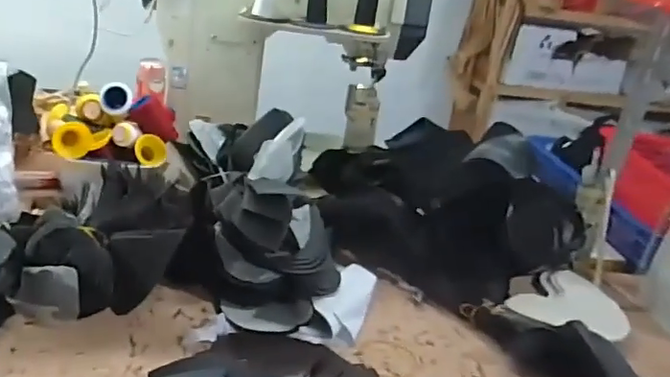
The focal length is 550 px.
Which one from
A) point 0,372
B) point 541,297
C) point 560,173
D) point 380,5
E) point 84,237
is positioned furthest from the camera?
point 560,173

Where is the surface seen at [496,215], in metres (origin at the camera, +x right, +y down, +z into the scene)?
(0.243, 0.038, 0.895)

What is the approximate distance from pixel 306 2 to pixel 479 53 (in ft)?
4.469

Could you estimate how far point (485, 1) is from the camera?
2.171 meters

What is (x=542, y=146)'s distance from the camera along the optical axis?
146.7 centimetres

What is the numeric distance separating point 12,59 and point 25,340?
3.715ft

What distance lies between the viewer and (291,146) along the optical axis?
80.8cm

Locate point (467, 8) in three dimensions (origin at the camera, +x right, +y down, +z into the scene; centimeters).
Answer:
(52.4, -73.0, 224.5)

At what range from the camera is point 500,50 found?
2219 millimetres

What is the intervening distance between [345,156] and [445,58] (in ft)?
4.734

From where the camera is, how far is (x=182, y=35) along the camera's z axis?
1.095m

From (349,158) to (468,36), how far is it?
1.439 metres

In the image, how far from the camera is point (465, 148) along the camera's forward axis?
3.421 feet

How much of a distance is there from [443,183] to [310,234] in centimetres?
21.9

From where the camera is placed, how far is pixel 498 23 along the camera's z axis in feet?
7.058

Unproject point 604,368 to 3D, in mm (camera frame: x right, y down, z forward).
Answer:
(317, 213, 731)

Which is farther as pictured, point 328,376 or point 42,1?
point 42,1

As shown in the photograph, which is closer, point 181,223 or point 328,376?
point 328,376

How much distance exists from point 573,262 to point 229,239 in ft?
1.996

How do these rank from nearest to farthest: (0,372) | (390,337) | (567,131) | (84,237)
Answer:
(0,372) → (84,237) → (390,337) → (567,131)

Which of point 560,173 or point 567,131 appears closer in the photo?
point 560,173

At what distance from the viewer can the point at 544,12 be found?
222.3cm

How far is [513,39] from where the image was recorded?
2221 millimetres
